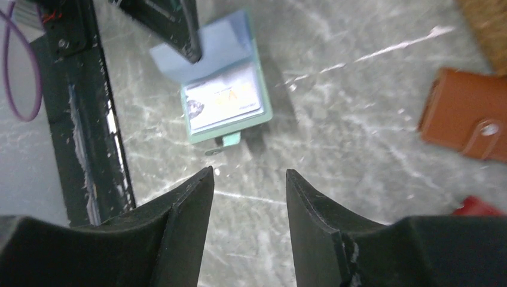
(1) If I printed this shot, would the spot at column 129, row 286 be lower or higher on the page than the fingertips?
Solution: Lower
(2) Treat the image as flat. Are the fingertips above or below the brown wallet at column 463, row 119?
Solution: Below
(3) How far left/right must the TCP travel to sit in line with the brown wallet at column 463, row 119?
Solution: 20.6 centimeters to the right
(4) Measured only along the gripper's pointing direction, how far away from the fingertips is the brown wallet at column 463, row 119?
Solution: About 9.8 centimeters
